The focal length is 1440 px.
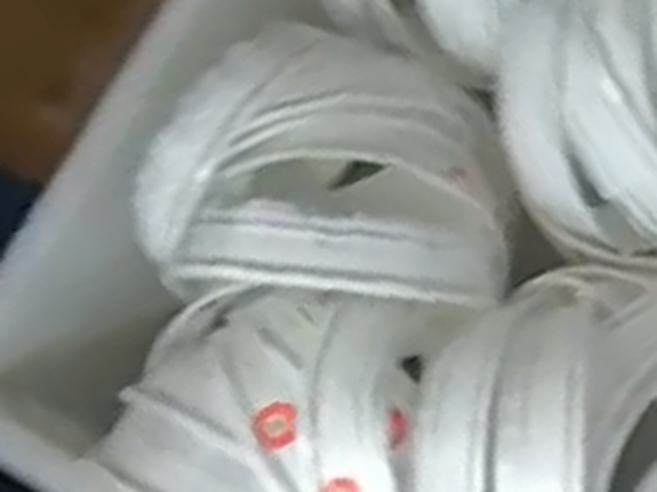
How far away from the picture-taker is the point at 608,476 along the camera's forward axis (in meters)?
0.591

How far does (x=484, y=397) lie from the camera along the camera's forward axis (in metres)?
0.603

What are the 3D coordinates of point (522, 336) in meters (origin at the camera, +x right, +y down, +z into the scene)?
(0.084, 0.040, 0.627)

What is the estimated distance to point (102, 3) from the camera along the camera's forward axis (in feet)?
3.836

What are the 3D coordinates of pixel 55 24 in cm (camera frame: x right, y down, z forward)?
(-20.8, -17.2, 116.9)

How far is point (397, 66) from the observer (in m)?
0.734

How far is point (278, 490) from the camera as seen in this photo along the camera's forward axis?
0.628 metres

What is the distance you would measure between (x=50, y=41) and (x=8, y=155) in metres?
0.096

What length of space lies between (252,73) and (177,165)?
0.055 meters

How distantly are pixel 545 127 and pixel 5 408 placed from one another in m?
0.279

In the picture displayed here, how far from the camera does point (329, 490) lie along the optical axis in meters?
0.617

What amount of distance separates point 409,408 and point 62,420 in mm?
167

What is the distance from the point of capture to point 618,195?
655 mm

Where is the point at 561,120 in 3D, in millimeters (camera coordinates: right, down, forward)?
(108, -58, 662)

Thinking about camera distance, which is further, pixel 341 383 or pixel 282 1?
pixel 282 1

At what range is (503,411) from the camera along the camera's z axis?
0.592 m

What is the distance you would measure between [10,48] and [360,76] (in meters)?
0.523

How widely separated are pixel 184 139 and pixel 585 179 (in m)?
0.189

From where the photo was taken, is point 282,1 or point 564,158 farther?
point 282,1

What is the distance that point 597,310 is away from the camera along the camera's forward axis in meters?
0.637
